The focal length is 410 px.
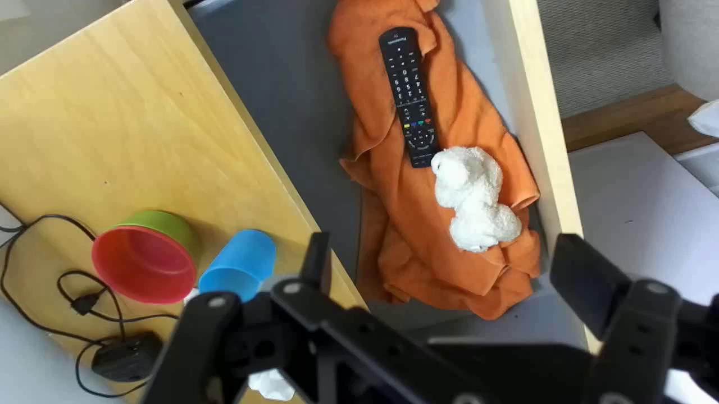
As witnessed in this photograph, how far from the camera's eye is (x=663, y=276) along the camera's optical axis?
0.834 meters

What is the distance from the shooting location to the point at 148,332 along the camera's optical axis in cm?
62.1

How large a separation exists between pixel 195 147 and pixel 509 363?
0.433 metres

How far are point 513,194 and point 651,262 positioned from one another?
461 mm

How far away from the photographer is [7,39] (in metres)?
0.483

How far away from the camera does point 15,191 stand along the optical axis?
1.633ft

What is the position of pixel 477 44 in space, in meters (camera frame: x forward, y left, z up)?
(0.600, -0.166, 0.233)

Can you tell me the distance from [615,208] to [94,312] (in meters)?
1.106

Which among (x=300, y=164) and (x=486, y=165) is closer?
(x=486, y=165)

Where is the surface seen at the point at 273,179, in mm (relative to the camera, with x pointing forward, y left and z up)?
(469, 101, 27)

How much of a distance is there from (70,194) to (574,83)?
119.4cm

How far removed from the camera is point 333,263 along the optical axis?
0.537 metres

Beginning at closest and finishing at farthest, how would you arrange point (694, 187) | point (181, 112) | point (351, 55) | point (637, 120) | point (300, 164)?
point (181, 112), point (351, 55), point (300, 164), point (694, 187), point (637, 120)

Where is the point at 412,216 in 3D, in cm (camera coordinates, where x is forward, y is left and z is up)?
(72.6, -8.7, -2.2)

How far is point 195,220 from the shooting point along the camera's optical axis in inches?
19.92

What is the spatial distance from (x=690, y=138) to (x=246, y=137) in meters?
1.309

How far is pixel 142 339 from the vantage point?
1.994 ft

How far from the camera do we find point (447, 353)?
9.0cm

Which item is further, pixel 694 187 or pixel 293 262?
pixel 694 187

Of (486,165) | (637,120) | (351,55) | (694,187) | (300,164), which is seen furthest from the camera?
(637,120)

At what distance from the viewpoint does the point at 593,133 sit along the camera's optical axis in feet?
3.957

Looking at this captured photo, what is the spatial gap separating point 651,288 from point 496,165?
0.547m

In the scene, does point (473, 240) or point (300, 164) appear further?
point (300, 164)
